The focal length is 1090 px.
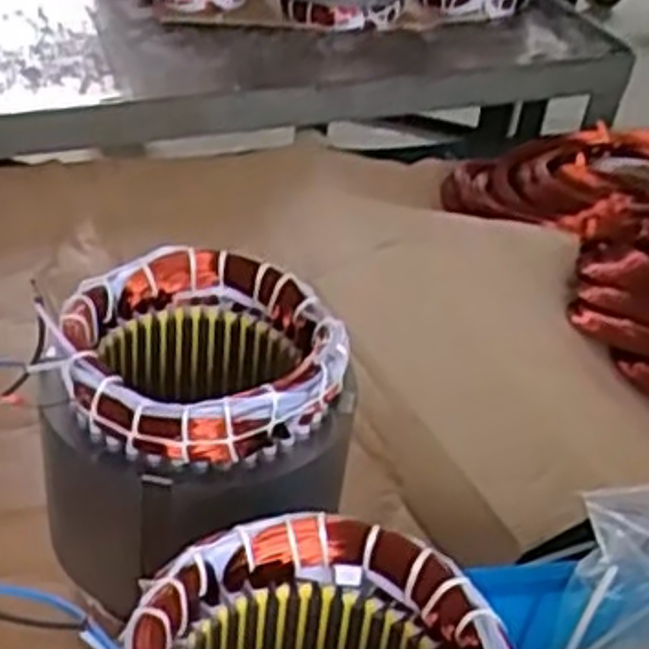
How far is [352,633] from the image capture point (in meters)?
0.44

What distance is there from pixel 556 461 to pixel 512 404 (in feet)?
0.21

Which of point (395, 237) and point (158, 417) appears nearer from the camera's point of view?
point (158, 417)

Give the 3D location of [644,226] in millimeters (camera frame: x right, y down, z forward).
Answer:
(271, -81, 980)

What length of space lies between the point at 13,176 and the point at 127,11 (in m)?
0.34

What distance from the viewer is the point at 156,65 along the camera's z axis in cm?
116.8

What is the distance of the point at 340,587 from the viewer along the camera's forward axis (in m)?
0.43

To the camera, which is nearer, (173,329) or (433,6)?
(173,329)

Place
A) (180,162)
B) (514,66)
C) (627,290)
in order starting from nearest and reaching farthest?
(627,290), (180,162), (514,66)

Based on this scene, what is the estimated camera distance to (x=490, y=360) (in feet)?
2.45

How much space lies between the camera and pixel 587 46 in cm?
125.4

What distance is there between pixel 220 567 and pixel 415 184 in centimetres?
69.8

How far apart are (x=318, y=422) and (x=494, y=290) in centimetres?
32.4

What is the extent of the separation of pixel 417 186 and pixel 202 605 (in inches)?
27.79

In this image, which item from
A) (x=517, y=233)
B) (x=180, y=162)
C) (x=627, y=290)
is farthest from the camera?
(x=180, y=162)

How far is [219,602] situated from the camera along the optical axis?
42.0cm

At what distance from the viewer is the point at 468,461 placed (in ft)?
2.16

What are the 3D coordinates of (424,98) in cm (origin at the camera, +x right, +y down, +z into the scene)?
(9.9, -22.7, 116.0)

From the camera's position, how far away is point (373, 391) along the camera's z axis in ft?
2.34

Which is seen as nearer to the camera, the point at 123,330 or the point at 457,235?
the point at 123,330

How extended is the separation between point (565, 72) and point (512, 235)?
0.38 m

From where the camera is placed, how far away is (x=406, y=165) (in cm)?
108.3

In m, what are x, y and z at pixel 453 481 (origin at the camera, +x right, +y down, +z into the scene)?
(0.077, 0.094, 0.653)
